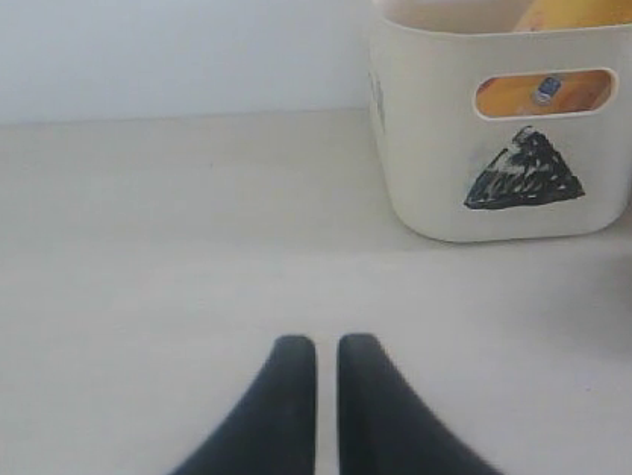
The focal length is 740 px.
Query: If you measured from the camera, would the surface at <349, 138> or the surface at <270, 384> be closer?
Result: the surface at <270, 384>
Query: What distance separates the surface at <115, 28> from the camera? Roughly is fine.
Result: 64 centimeters
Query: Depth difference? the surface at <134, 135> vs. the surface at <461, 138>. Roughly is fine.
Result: 23 centimeters
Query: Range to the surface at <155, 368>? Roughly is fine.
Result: 40 centimeters
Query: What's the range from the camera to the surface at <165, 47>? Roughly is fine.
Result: 65 centimeters
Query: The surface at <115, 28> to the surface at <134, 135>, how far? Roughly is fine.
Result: 9 centimeters
